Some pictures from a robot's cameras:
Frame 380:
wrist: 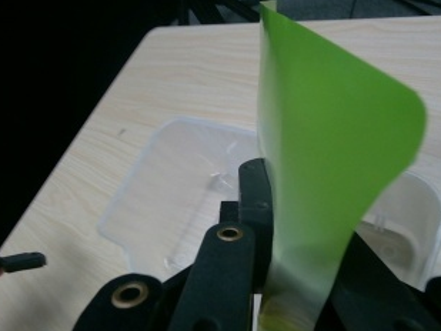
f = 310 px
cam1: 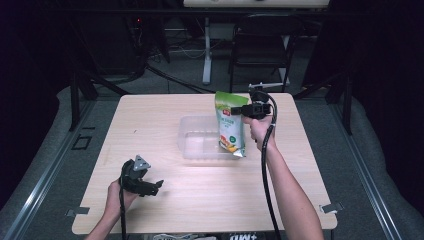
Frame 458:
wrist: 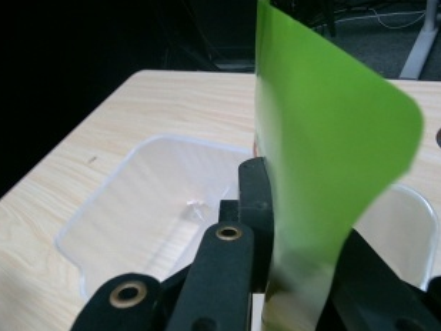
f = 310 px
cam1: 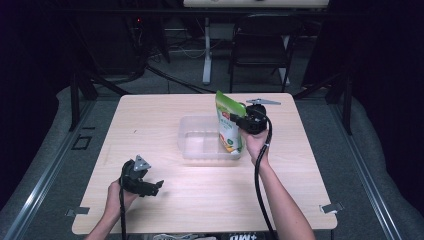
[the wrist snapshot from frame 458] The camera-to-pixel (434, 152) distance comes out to twenty-eight centimetres.
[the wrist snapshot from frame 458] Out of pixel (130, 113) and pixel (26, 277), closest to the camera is pixel (26, 277).
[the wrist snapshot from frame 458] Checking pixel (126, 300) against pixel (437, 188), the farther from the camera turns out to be pixel (437, 188).
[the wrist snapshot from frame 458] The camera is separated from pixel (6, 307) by thirty-four centimetres.
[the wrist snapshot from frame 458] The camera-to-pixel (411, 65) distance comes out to one hundred twenty-one centimetres.
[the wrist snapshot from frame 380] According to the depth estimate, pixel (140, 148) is forty-four centimetres from the camera.
